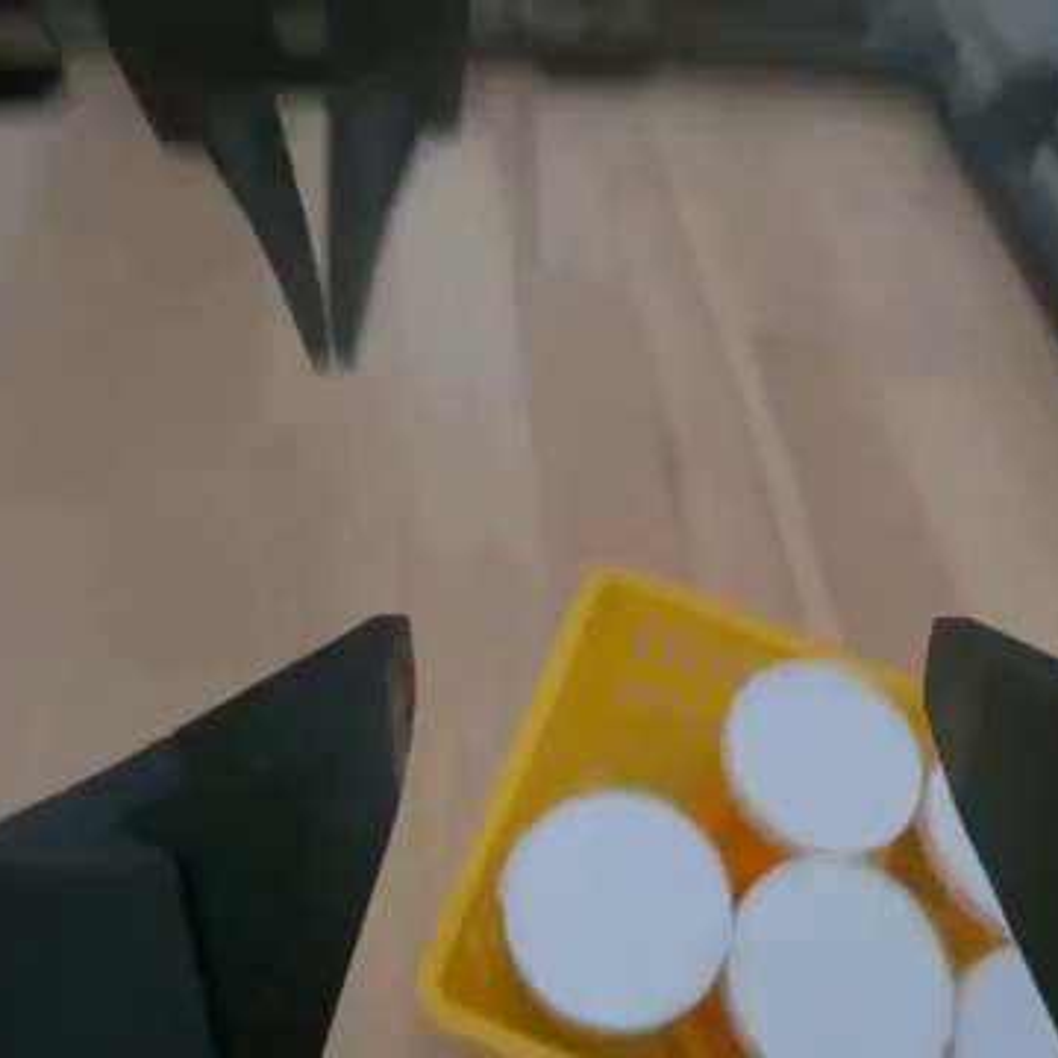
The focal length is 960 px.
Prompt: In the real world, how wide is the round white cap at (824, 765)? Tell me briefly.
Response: About 2in, judging by the image.

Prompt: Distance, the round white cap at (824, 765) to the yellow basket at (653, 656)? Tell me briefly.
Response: Somewhere around 2in.

